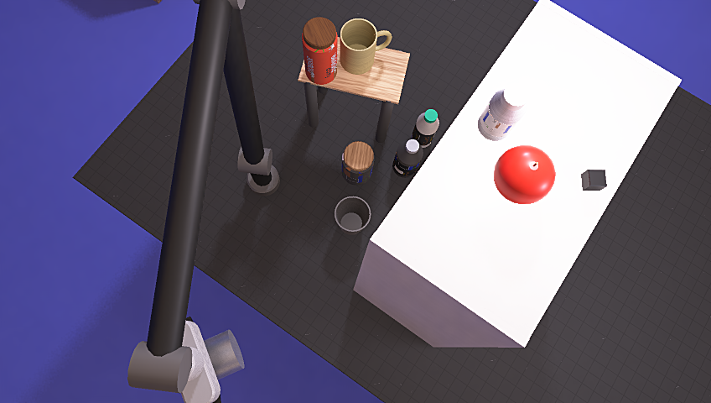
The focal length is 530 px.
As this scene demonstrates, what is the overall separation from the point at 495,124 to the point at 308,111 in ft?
2.274

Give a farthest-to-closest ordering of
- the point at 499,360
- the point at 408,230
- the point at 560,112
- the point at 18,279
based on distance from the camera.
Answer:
the point at 18,279
the point at 499,360
the point at 560,112
the point at 408,230

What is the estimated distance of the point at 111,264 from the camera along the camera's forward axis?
2030 millimetres

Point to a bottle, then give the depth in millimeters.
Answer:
[426,128], 1260 millimeters

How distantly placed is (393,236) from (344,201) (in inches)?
22.22

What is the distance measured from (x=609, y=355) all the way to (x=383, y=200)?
644 millimetres

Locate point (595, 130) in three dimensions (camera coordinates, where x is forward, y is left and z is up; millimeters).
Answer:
(722, -326, 96)

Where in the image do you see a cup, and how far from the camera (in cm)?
(352, 215), 130.8 cm

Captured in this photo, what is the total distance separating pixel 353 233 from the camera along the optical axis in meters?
1.265

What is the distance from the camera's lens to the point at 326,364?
1.964m

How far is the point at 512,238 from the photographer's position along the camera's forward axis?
678mm

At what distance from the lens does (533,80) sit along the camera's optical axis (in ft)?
2.423

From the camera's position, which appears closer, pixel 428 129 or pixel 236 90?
pixel 236 90

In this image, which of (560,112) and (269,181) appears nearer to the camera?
(560,112)

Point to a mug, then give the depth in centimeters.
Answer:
(360, 39), 114.4 centimeters

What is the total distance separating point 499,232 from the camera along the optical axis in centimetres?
67.9

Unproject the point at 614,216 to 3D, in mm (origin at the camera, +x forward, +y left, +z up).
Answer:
(1337, -649, -37)

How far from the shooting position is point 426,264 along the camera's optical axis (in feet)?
2.182

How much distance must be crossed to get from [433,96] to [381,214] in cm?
35.2

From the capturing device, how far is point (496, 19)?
147.3cm
